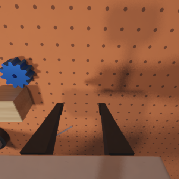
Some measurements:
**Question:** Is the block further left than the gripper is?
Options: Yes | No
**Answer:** Yes

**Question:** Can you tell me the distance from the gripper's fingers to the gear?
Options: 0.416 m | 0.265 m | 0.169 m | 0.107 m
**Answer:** 0.107 m

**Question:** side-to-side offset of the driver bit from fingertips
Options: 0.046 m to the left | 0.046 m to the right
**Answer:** 0.046 m to the left

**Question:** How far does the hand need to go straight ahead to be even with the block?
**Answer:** 0.011 m

